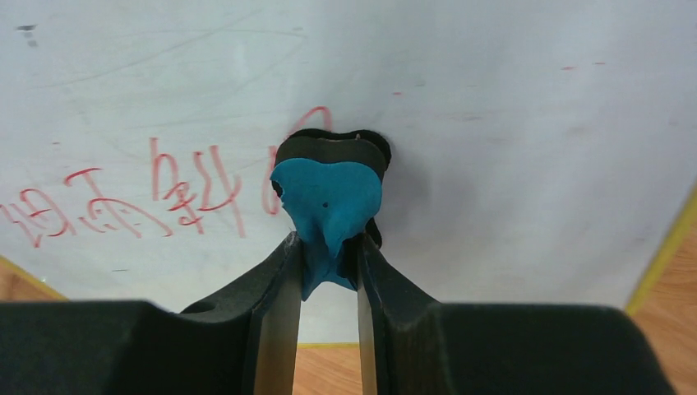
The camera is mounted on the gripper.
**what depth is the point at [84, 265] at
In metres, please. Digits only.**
0.203

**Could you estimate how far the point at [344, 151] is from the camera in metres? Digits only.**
0.111

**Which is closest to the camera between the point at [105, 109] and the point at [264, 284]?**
point at [264, 284]

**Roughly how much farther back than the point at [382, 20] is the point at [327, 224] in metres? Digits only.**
0.031

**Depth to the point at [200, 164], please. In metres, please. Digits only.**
0.136

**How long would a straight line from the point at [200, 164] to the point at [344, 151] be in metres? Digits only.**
0.060

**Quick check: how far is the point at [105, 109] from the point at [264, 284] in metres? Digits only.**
0.086

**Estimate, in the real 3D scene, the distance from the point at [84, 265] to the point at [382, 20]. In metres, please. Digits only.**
0.214

